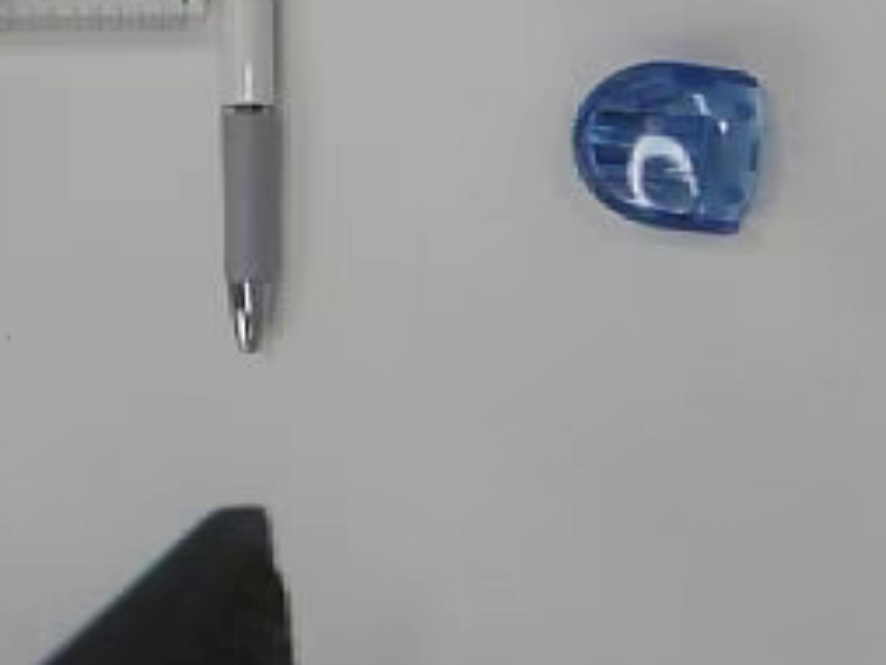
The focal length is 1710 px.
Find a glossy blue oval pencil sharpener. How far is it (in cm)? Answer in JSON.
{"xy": [663, 131], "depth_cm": 37.1}
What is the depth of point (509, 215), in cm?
39.2
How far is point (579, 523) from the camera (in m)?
0.387
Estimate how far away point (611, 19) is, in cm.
39.3
